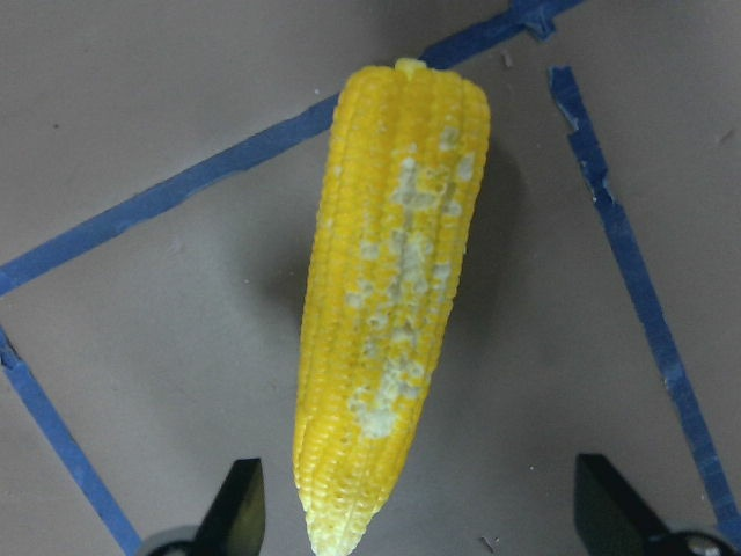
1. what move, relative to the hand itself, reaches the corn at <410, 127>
Left 0.2 centimeters, up 10.1 centimeters, forward 0.7 centimeters
